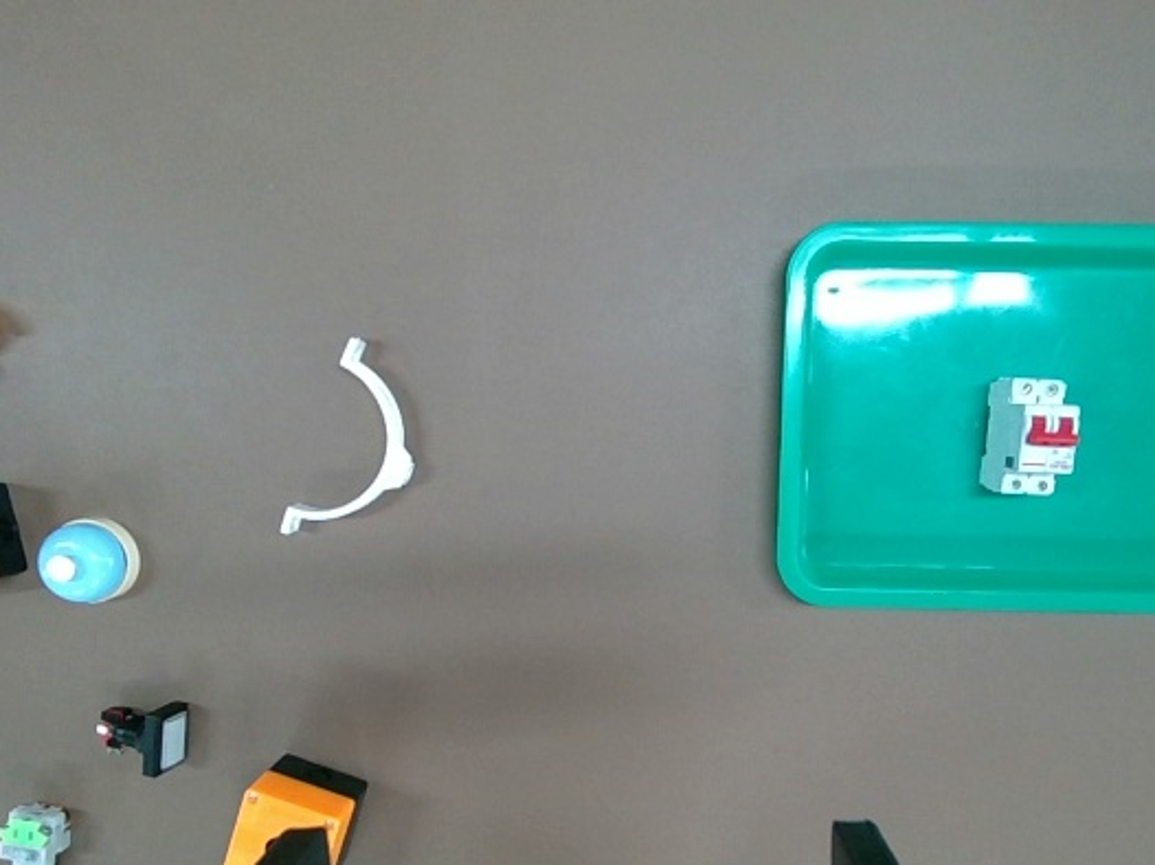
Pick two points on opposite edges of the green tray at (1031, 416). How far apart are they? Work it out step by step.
Actual span ≈ 26.1 cm
Opposite edges: (1028, 609), (1035, 227)
Span in the image = √((1035 - 1028)² + (609 - 227)²) = 382 px
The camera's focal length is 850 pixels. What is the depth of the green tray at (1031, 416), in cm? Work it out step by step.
Depth = focal length × actual span / span in the image = 850 × 26.1 / 382 = 58.1 cm
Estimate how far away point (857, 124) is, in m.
0.579
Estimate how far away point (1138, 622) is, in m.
0.623
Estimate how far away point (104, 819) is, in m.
0.680
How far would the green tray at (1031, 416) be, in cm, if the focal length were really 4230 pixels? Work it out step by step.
Depth = focal length × actual span / span in the image = 4230 × 26.1 / 382 = 289.0 cm
